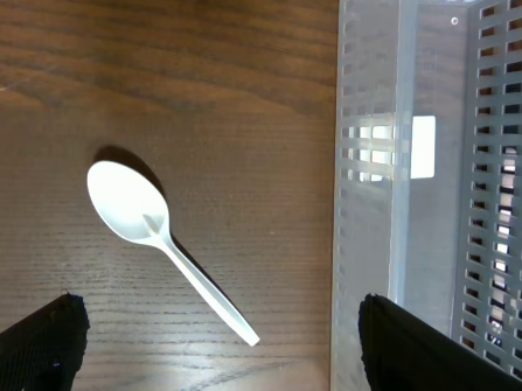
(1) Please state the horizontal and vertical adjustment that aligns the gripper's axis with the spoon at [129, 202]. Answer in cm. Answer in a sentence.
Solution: To line the gripper up with the spoon at [129, 202] in its own frame, it should move 5.6cm left and 4.5cm down.
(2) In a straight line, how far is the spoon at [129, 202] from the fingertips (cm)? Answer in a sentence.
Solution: Measured at the fingertips, my distance to the spoon at [129, 202] is 15.6cm.
